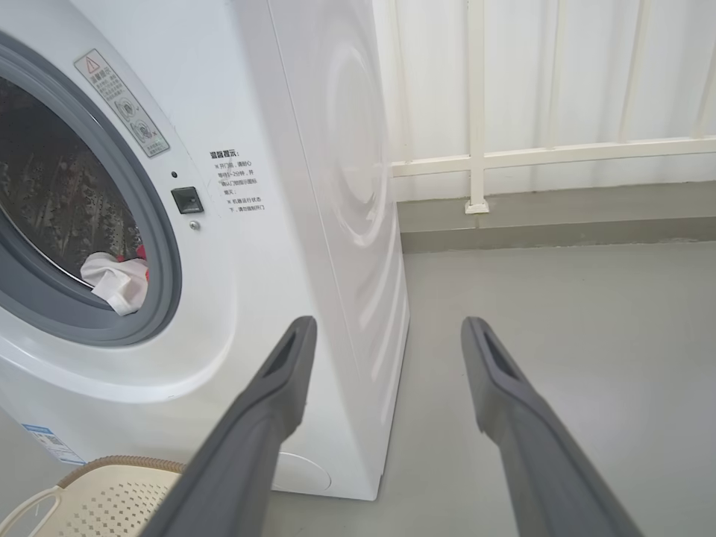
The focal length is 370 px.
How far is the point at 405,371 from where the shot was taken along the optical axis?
742 millimetres

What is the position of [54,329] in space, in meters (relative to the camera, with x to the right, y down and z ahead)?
(-0.380, 0.076, 0.460)

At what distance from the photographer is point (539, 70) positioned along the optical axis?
3.435 ft

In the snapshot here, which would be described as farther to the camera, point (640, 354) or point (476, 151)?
point (476, 151)

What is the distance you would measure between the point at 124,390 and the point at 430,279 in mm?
776

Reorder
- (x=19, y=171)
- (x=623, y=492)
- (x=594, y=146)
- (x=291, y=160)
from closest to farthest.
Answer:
(x=291, y=160), (x=623, y=492), (x=19, y=171), (x=594, y=146)

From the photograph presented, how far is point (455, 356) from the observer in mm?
753

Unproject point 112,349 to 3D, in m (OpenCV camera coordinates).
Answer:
(-0.306, 0.102, 0.459)

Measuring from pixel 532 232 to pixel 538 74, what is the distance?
44.8 centimetres

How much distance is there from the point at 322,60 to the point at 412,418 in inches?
22.04

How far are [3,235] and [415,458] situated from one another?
26.21 inches

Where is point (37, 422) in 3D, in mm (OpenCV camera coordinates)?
(-520, 249, 579)

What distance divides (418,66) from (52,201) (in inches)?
38.40

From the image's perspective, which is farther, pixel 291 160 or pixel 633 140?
pixel 633 140

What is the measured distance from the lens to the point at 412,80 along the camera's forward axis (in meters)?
1.14

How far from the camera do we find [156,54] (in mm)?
248

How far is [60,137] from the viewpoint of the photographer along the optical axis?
0.67 meters

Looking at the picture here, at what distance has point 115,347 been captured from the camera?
45.7 cm

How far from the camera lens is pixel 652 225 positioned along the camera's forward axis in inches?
38.41

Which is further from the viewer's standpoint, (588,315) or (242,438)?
(588,315)

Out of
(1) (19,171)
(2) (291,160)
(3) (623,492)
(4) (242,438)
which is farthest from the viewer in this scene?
(1) (19,171)

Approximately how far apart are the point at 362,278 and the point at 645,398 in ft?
1.76

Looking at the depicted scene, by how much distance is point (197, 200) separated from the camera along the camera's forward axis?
12.43 inches
